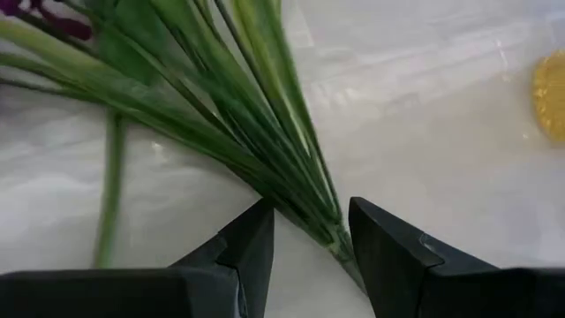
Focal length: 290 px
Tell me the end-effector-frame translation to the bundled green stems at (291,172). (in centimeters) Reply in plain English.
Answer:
Reaching the bundled green stems at (291,172) means the fingers travel 0.8 centimetres to the left, 1.2 centimetres up and 1.0 centimetres forward.
